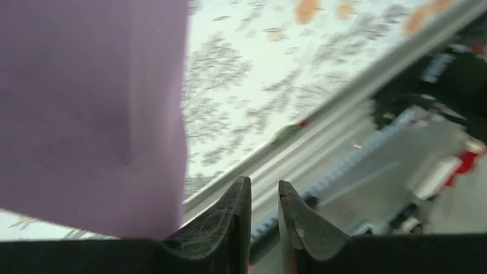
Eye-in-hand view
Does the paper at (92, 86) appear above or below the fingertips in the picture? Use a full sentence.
In the picture, the paper at (92, 86) is above the fingertips.

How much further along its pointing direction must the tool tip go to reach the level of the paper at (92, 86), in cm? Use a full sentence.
In the gripper's forward direction, the gap from the tips to the paper at (92, 86) measures 5.2cm.

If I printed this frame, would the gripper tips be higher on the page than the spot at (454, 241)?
Yes.

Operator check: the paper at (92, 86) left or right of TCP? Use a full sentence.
In this image, the paper at (92, 86) sits on the gripper's left.

